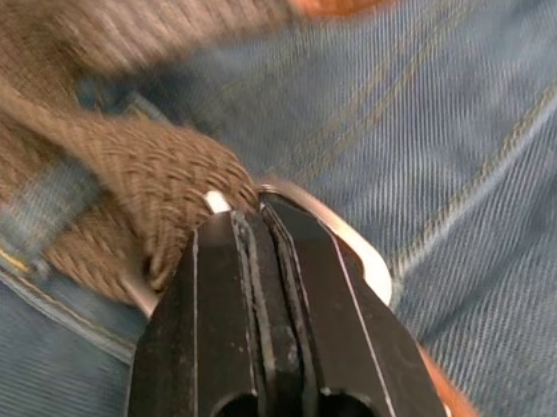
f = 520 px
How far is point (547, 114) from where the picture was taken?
Approximately 143 mm.
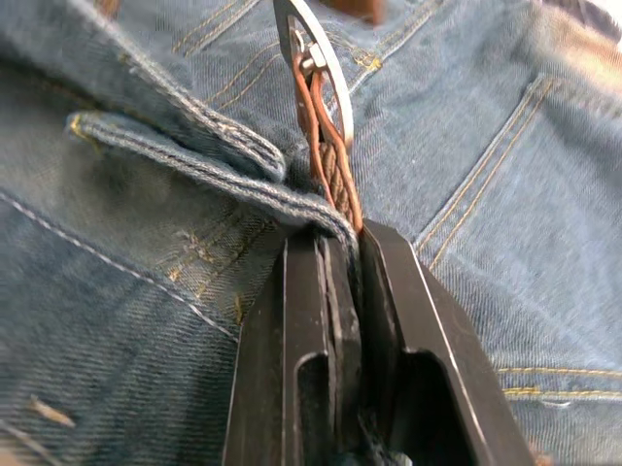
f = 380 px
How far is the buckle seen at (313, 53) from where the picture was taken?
Approximately 92 mm.
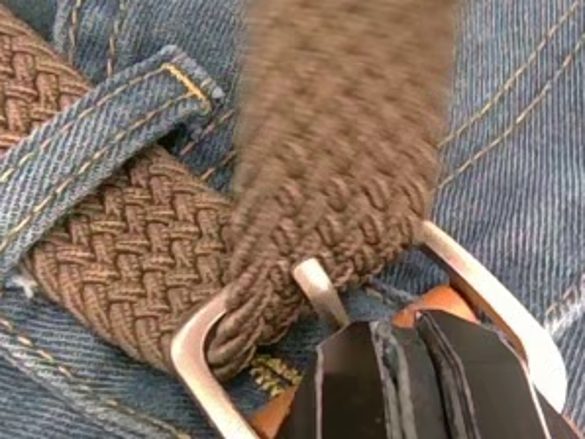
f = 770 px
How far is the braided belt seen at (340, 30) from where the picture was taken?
Approximately 95 mm.
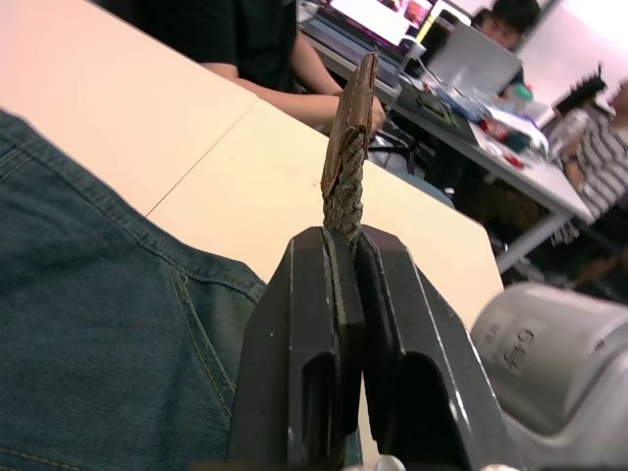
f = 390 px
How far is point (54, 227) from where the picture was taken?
Approximately 242 mm.
